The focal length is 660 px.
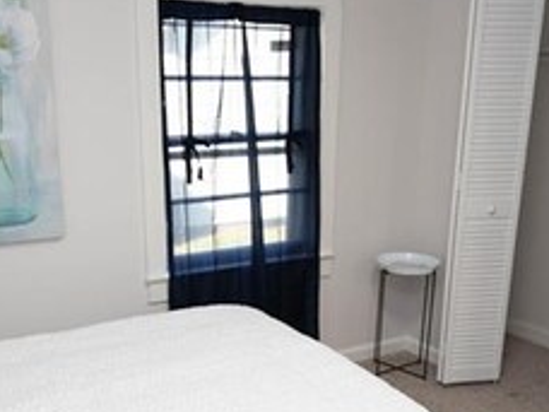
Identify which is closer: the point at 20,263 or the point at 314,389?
the point at 314,389

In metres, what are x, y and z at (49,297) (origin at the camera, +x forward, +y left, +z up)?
(2.79, 0.99, -0.41)

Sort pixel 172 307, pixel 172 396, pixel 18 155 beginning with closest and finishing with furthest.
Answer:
pixel 172 396 < pixel 18 155 < pixel 172 307

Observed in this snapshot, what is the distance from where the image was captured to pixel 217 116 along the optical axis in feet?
10.2

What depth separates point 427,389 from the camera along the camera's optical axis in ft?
11.4

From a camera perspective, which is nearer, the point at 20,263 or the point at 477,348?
the point at 20,263

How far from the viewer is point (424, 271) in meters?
3.54

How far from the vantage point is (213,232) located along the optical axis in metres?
3.16

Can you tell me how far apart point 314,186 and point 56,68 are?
1.36 meters

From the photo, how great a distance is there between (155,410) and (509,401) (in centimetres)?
219

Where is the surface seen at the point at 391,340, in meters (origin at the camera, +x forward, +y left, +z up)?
(3.94, -0.69, -0.82)

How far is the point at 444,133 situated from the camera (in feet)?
12.0

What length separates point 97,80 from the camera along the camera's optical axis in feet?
9.12

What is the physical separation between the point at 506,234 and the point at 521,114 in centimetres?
59

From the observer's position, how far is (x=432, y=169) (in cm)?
373

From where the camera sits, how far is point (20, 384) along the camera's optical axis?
198 centimetres

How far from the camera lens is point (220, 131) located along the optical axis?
10.2 ft

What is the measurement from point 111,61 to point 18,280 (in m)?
0.99

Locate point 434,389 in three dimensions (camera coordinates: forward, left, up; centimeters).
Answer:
(349, -84, -99)

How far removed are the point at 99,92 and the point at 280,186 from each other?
99 centimetres

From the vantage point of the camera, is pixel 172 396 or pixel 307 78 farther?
pixel 307 78

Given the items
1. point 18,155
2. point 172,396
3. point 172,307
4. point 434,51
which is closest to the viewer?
point 172,396

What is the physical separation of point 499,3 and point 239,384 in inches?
86.1
